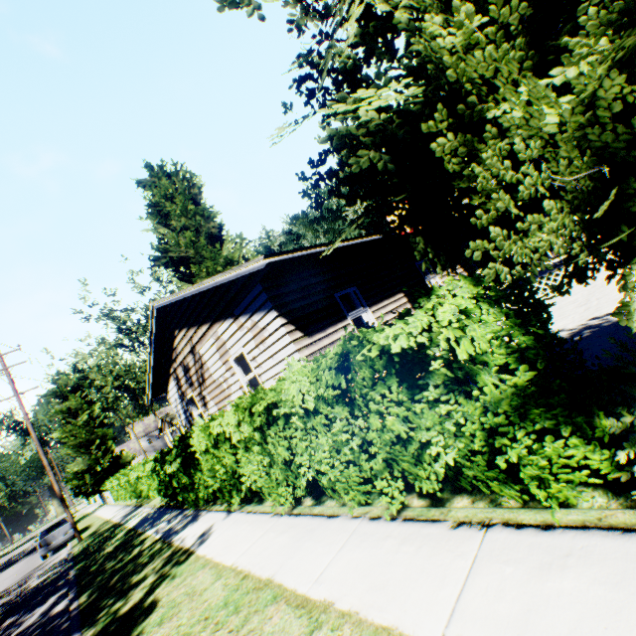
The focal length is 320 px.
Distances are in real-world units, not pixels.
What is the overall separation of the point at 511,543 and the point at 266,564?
133 inches

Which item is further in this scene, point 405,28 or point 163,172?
point 163,172

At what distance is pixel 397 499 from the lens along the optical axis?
12.5 feet

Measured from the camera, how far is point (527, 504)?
123 inches

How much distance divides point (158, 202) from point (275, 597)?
22875mm

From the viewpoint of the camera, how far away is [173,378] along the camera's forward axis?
44.4ft

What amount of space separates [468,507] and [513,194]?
10.4 ft

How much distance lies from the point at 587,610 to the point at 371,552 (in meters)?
2.09

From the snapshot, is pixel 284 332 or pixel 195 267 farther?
pixel 195 267

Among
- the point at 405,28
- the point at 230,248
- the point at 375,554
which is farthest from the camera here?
the point at 230,248

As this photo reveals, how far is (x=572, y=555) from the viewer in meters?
2.32

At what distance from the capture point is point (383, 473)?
13.3 feet

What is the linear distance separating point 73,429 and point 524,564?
1779 inches

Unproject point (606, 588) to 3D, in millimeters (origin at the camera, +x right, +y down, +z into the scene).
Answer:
(1821, 1708, 2006)

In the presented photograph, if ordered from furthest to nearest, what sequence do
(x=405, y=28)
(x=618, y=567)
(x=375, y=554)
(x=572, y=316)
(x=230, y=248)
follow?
(x=230, y=248), (x=572, y=316), (x=375, y=554), (x=405, y=28), (x=618, y=567)

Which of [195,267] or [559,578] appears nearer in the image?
[559,578]

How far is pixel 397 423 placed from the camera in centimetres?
358

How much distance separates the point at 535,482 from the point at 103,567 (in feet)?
39.0

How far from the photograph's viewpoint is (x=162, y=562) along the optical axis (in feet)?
22.6

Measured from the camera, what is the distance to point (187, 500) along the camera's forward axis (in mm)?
9891

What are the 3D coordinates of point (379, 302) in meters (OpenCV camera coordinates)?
(1.91, -0.48, 9.94)

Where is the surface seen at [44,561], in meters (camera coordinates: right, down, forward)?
(-15.69, 13.98, 18.22)

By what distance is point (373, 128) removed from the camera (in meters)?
2.37
